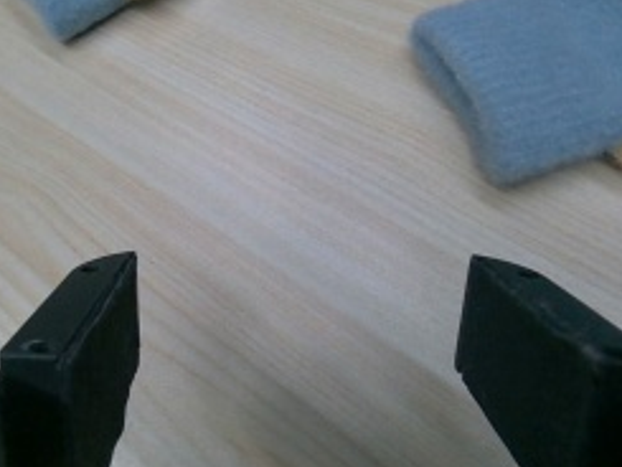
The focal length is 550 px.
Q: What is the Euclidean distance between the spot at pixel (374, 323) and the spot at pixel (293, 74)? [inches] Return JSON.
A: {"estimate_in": 3}
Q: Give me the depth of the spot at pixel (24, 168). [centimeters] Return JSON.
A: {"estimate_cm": 16}
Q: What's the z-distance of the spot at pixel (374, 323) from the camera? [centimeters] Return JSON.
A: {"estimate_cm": 13}
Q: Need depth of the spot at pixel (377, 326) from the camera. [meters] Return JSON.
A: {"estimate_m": 0.13}
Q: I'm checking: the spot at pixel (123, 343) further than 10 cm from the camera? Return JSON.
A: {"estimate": false}
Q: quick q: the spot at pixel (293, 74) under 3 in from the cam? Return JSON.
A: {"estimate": false}
